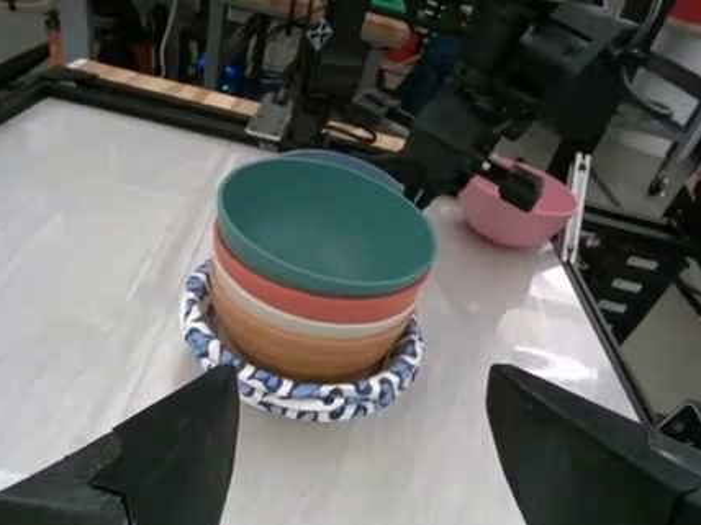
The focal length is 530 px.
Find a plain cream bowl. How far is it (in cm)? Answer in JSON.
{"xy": [300, 326], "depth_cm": 32.3}
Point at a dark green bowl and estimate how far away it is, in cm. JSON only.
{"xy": [321, 229], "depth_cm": 40.3}
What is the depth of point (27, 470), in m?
0.318
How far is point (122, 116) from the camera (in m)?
0.764
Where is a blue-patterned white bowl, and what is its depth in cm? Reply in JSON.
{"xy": [307, 401], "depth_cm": 33.8}
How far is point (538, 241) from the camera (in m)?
0.668
